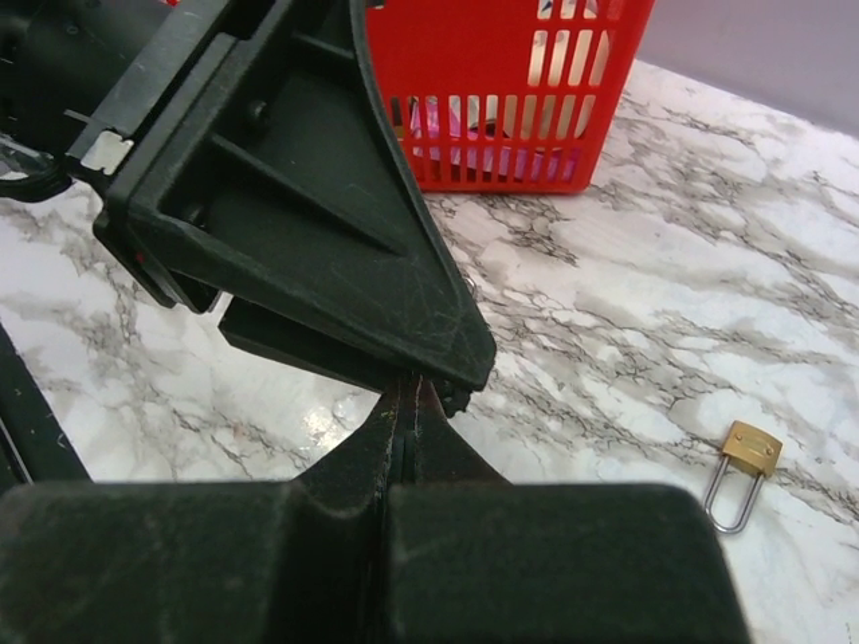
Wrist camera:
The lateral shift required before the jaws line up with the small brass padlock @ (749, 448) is 20 cm to the right.
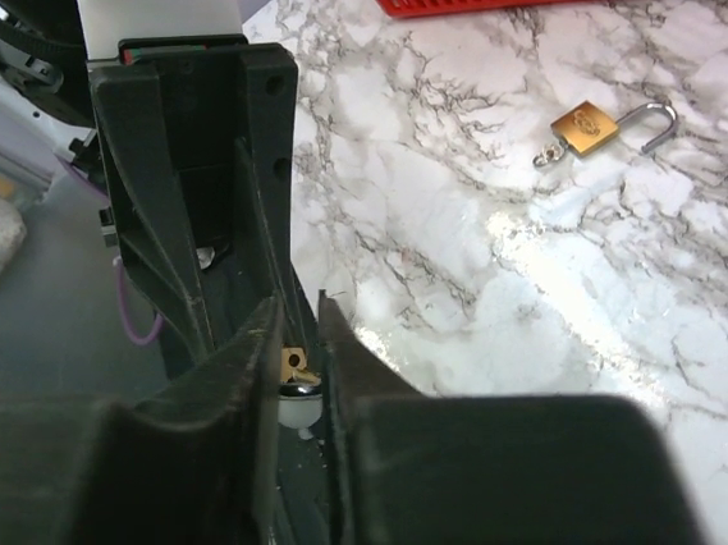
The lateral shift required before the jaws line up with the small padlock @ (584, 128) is 20 cm to the right.
